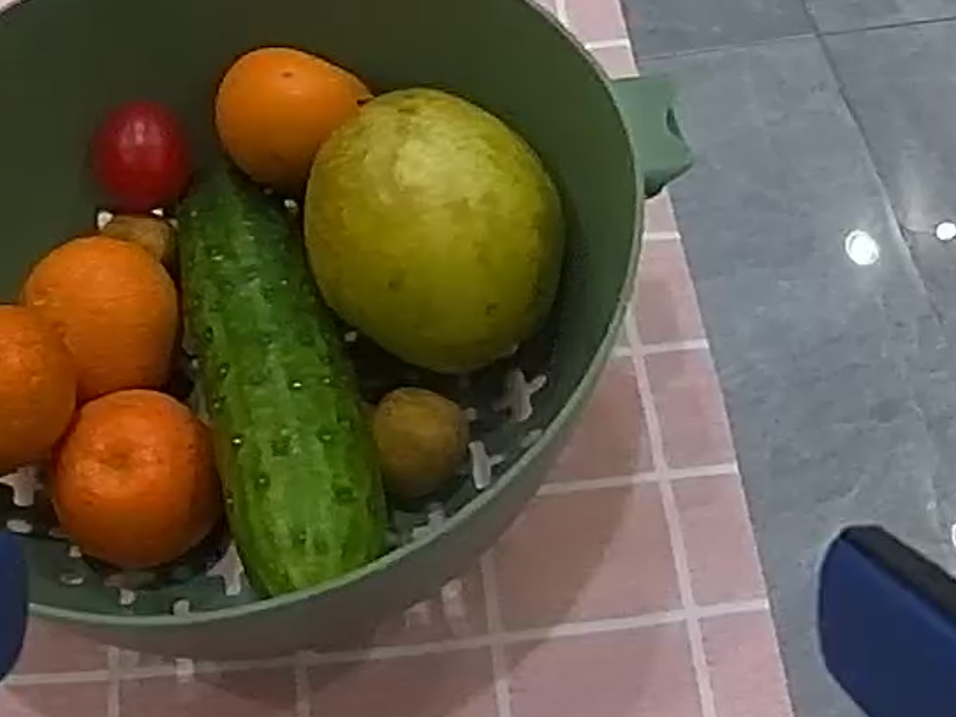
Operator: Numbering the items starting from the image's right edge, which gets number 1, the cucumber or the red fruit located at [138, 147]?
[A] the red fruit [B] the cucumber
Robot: B
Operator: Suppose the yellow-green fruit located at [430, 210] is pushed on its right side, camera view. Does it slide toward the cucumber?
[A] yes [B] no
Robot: A
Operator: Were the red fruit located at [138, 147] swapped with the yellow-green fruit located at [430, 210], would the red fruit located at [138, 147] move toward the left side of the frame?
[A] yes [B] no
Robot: B
